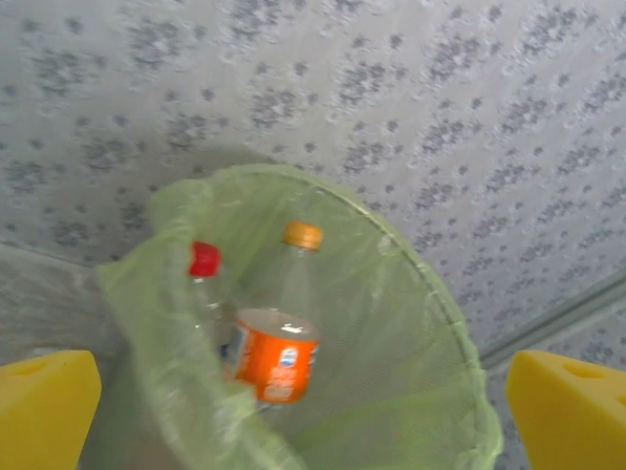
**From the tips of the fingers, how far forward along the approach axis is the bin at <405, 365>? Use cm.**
20.7

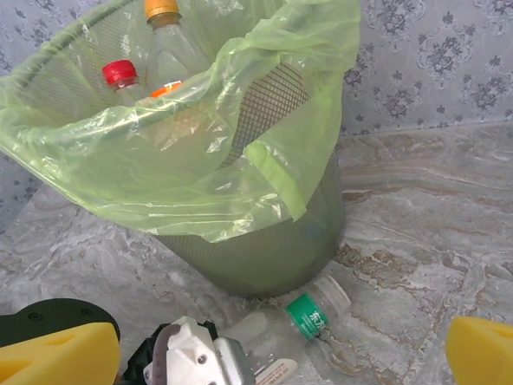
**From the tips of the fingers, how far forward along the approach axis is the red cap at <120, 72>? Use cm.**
29.7

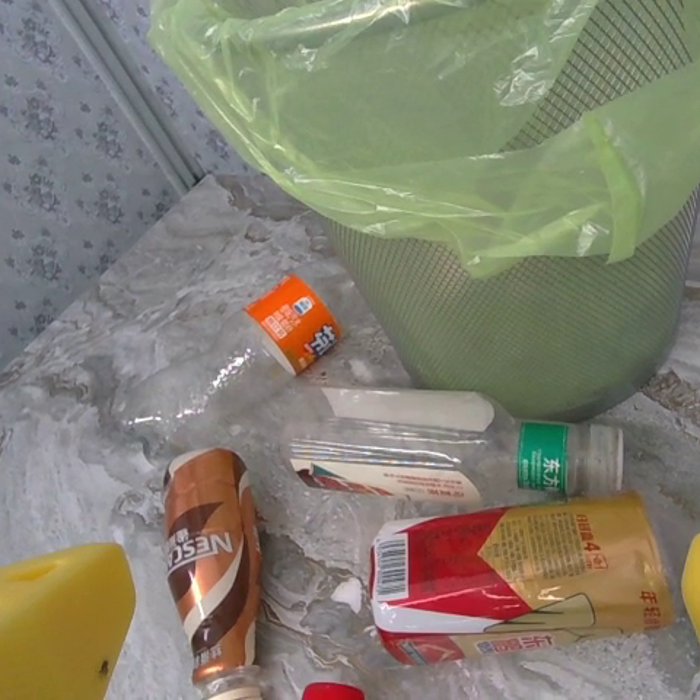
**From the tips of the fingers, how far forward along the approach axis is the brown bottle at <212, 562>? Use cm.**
17.7

